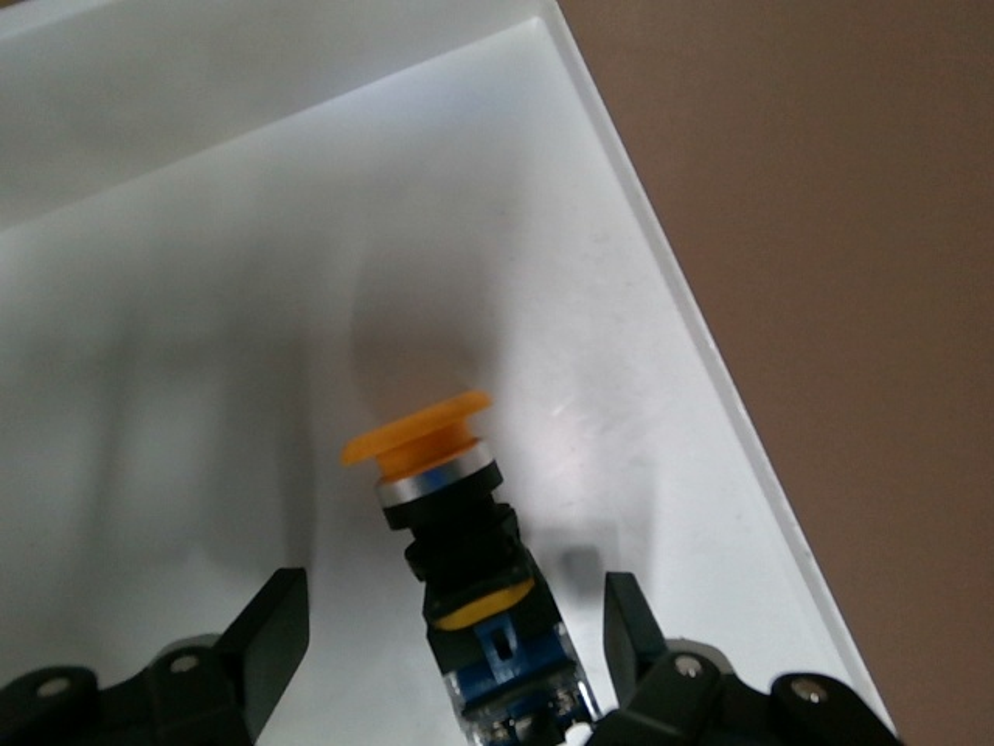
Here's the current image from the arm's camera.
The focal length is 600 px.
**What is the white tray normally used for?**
Holding or carrying things

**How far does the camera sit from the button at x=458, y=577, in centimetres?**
The distance from the camera to the button at x=458, y=577 is 13.2cm.

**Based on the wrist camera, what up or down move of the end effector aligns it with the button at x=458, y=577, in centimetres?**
In the tool frame, the up-or-down offset from the tool line to the button at x=458, y=577 is 1.9cm up.

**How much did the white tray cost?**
Can't tell from the photo

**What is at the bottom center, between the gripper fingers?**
A push button switch with an orange cap

